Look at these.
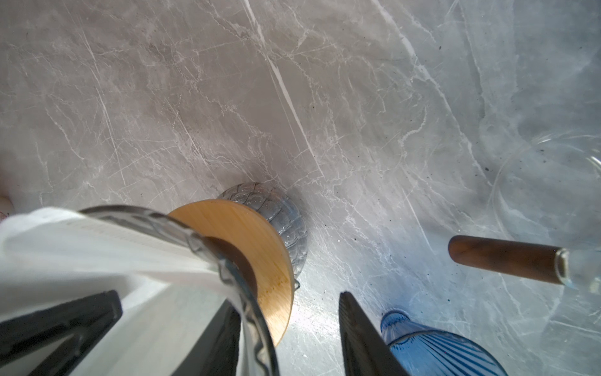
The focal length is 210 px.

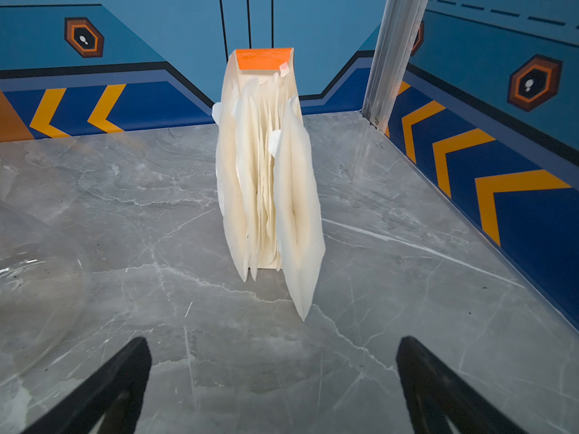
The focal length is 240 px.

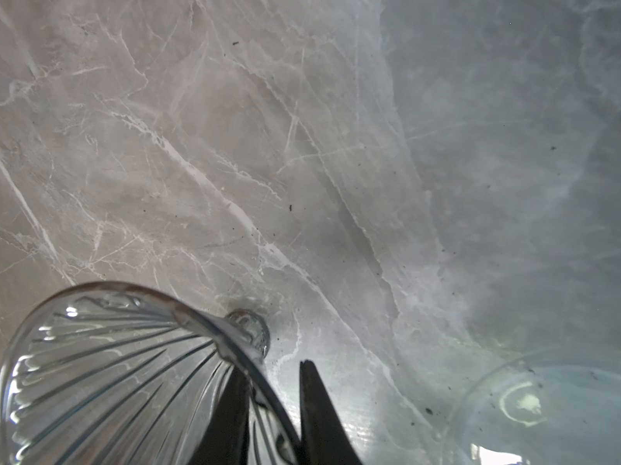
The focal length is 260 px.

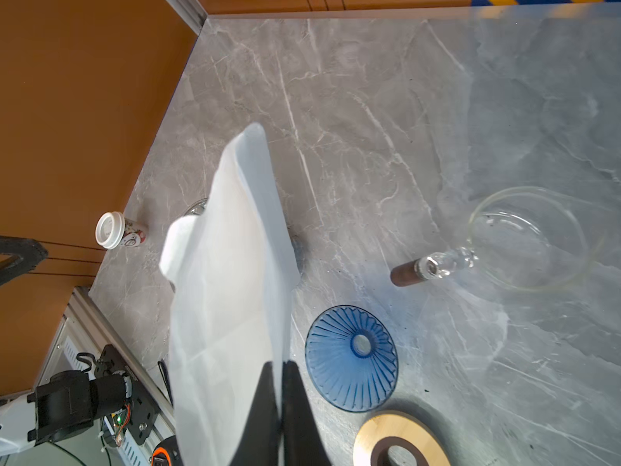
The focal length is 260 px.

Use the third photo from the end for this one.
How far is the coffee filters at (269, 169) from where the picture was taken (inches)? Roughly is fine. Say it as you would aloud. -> seven inches
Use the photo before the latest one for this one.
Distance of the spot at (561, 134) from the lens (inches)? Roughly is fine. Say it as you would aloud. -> five inches
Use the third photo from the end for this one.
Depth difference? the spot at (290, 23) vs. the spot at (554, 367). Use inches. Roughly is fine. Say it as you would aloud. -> seven inches
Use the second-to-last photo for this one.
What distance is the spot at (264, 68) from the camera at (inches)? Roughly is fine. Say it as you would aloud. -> five inches
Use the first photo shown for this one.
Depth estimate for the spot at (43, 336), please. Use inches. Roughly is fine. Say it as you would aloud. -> three inches
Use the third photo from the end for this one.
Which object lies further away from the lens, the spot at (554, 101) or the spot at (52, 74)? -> the spot at (52, 74)
